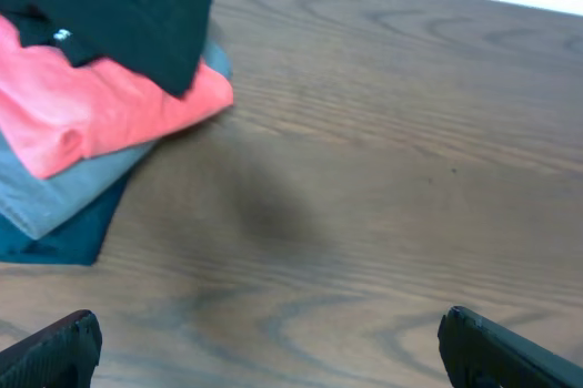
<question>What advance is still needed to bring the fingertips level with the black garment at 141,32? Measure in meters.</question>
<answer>0.254</answer>
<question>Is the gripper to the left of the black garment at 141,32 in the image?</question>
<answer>No</answer>
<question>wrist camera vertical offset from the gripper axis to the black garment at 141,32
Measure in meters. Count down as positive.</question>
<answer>-0.066</answer>
